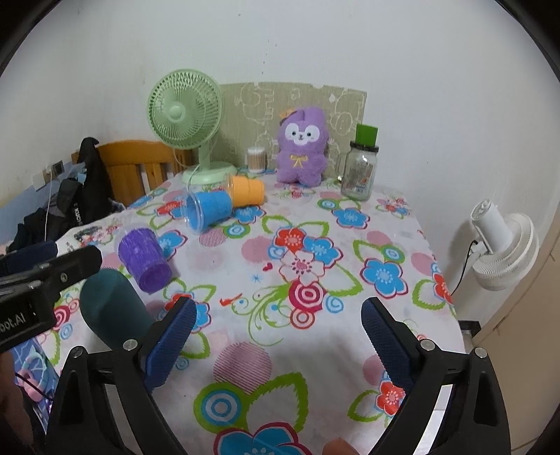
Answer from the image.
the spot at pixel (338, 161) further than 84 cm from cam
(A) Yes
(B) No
(B)
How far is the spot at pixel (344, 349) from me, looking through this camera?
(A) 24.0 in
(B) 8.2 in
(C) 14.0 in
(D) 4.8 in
(B)
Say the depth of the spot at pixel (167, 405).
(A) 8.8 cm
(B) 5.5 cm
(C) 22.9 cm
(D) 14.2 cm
(D)
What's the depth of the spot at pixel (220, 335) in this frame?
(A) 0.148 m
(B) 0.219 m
(B)
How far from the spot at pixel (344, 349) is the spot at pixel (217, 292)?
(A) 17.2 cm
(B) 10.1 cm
(A)
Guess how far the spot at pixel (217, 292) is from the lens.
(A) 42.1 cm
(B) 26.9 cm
(B)
